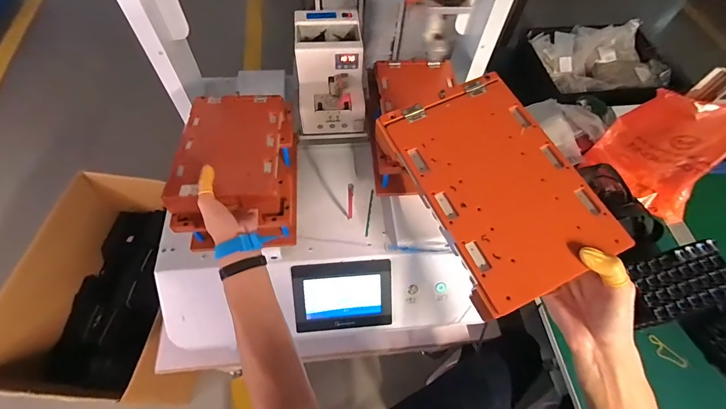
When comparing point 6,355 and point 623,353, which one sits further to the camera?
point 6,355

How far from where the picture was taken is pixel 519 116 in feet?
1.364

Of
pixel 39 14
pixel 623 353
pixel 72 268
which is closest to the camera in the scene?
pixel 623 353

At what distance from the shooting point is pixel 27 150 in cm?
168.6

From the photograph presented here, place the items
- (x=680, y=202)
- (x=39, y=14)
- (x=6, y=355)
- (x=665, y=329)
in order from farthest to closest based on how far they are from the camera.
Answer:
(x=39, y=14) > (x=6, y=355) > (x=680, y=202) > (x=665, y=329)

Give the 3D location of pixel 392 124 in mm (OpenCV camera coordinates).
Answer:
(34, -93, 409)

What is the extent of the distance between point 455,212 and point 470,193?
27 mm

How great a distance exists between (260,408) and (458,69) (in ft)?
2.603

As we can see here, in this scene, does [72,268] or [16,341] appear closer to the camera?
[16,341]

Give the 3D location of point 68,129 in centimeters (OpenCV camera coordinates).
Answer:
(-149.4, -38.1, 177.8)

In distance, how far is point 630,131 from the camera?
706mm

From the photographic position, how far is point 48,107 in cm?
172.2

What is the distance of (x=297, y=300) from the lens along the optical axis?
69.6cm

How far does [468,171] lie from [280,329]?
31.6 centimetres

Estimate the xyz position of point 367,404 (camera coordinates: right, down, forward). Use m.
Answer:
(0.014, 0.669, 1.176)

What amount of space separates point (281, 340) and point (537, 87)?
45.87 inches

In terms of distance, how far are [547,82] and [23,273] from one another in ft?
5.537

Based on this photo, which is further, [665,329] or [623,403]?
[665,329]

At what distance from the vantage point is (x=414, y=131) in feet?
1.326

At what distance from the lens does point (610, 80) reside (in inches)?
45.61

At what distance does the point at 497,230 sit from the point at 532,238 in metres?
0.035

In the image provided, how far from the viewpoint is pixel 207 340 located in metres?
0.716

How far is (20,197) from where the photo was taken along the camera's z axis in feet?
5.384
